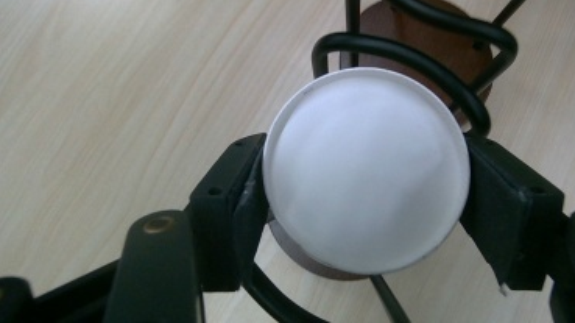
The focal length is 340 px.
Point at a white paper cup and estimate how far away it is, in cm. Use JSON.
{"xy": [366, 156], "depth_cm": 8.4}
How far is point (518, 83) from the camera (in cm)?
24.1
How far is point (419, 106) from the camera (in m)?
0.085
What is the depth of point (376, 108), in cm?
8.5
